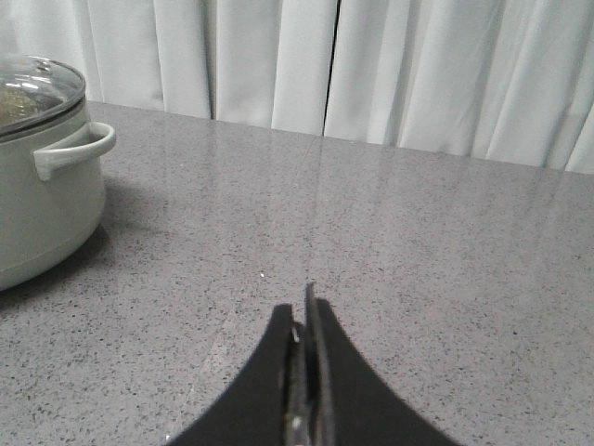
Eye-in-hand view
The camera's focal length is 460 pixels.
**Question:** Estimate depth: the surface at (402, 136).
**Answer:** 75.8 cm

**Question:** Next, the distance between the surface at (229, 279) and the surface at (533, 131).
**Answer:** 54.5 cm

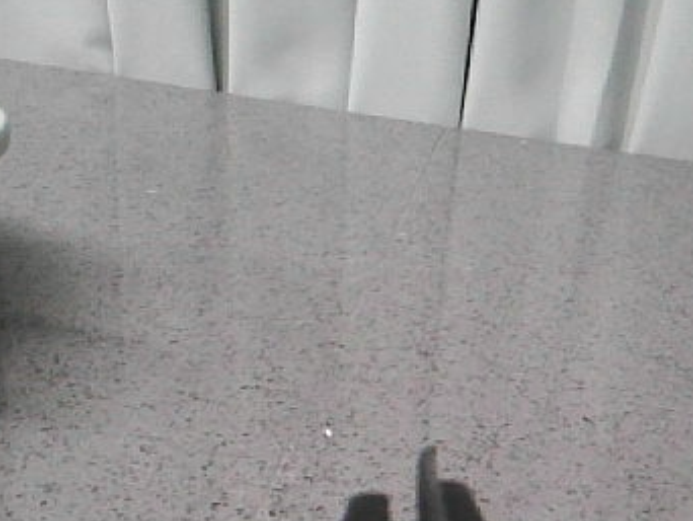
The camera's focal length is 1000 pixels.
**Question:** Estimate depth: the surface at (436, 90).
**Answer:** 77.1 cm

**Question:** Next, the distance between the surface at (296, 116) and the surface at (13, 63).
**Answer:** 24.7 cm

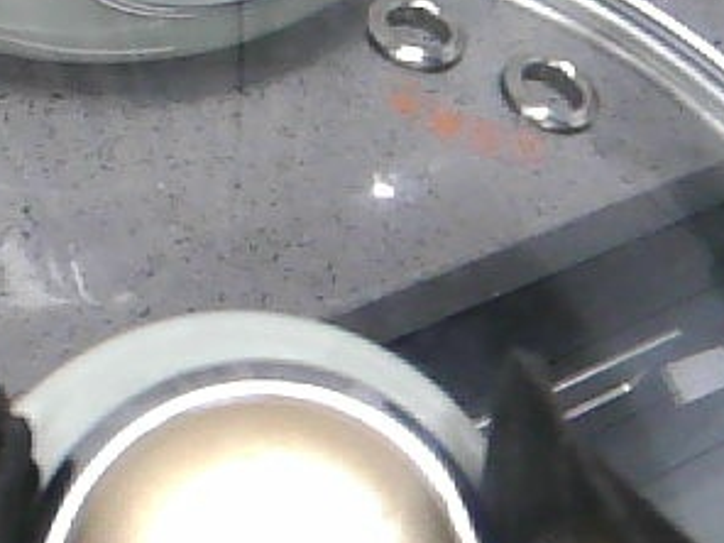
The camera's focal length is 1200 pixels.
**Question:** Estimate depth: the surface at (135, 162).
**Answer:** 34.9 cm

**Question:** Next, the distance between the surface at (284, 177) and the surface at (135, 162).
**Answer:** 4.4 cm

